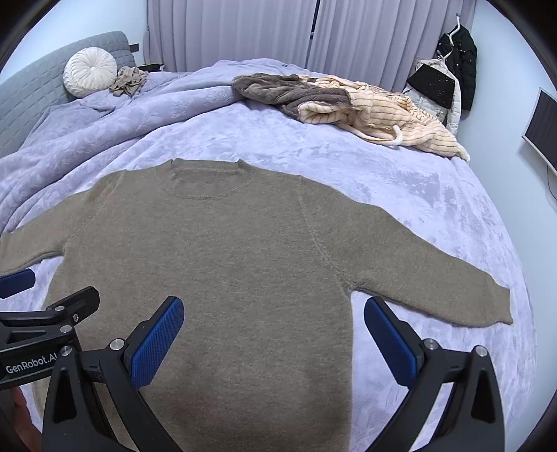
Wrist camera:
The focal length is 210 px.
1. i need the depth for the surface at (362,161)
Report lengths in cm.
approximately 39.0 centimetres
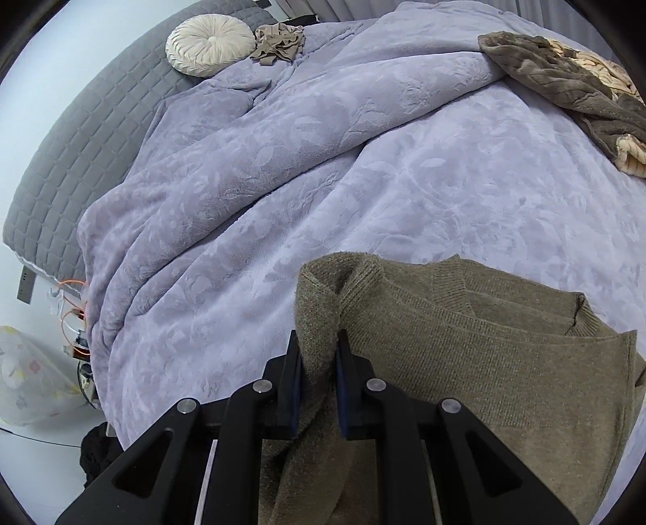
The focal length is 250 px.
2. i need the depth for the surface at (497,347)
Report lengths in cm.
approximately 13.9 centimetres
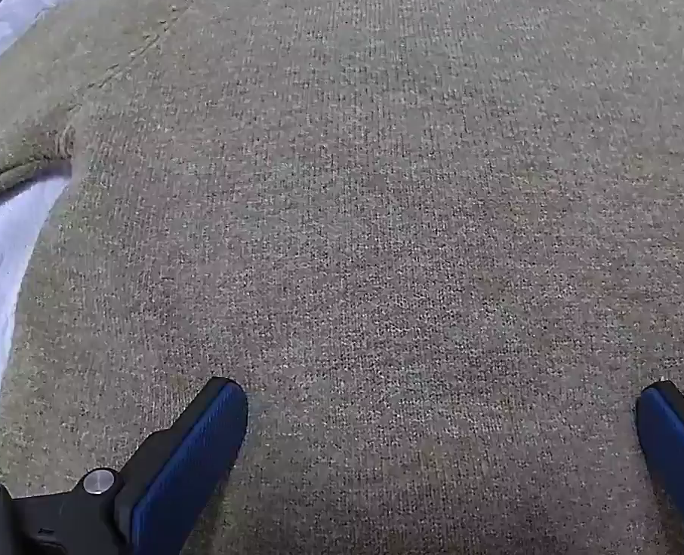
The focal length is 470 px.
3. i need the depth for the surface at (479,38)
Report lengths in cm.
approximately 13.7 centimetres
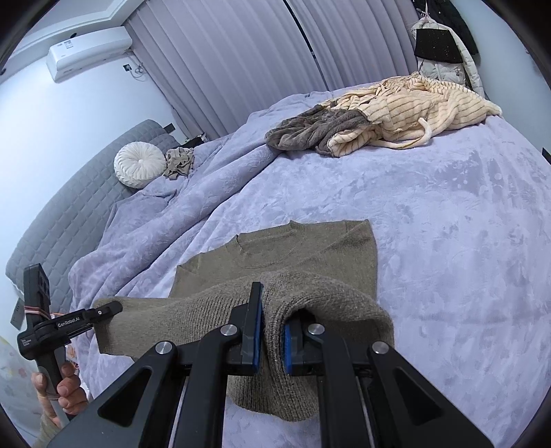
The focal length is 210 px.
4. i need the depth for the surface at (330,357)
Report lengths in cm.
approximately 6.3 centimetres
